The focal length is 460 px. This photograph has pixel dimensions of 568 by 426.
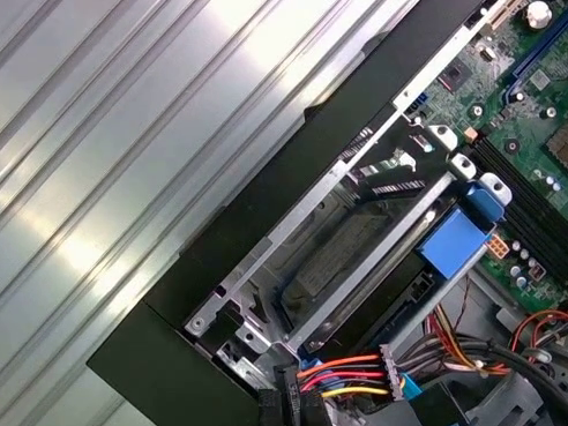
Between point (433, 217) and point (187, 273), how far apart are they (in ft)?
0.375

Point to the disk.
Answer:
[351,256]

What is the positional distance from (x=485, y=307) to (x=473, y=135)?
0.137 meters

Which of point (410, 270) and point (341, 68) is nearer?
point (410, 270)

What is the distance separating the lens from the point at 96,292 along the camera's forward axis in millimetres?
343

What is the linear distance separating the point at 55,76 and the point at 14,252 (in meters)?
0.137

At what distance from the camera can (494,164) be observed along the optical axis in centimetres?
35.1

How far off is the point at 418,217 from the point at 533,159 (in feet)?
0.669

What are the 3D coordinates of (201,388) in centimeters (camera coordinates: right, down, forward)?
(-3.3, 7.1, 18.0)

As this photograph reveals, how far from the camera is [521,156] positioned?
360mm

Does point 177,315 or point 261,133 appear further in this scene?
point 261,133

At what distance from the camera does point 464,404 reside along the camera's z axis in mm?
350

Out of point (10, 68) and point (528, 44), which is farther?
point (528, 44)

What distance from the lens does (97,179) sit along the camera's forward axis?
343 mm

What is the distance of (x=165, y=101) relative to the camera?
34.8cm

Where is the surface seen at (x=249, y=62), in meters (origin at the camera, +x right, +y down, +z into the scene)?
(-0.027, -0.114, 0.354)

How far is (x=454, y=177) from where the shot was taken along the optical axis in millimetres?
211

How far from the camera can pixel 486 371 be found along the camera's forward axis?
32.2 cm
